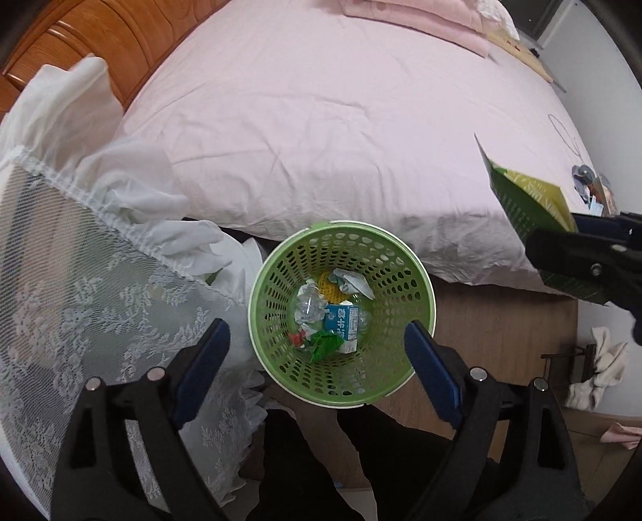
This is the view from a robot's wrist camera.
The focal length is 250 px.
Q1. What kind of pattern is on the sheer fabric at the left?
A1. A white leafy, floral lace pattern

Q2. is the camera less than 10 centimetres away from point [152, 330]
A2. no

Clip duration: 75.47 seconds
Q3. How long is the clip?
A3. 75.47 seconds

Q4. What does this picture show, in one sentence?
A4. It shows a bedroom seen from above, with black and blue grippers around a round basket of trash beside a bed.

Q5. Give me the depth of point [239, 207].
A5. The depth is 41 centimetres.

Q6. From where the camera stands, is the blue-and-white carton at [341, 322] or the pink bed at [321, 120] closer?
A6. That would be the pink bed.

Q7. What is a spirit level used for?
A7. It is used to check whether a surface is perfectly horizontal or vertical.

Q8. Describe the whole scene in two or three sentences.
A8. A green plastic basket holding some crumpled wrappers and packaging sits in the middle of a bedroom view, seen from above. Behind it is a bed with pale pink sheets and a wooden headboard, and a sheer white lace fabric hangs on the left. Black gripper arms with blue tips reach in from the bottom and the right, and one on the right holds a green packet.

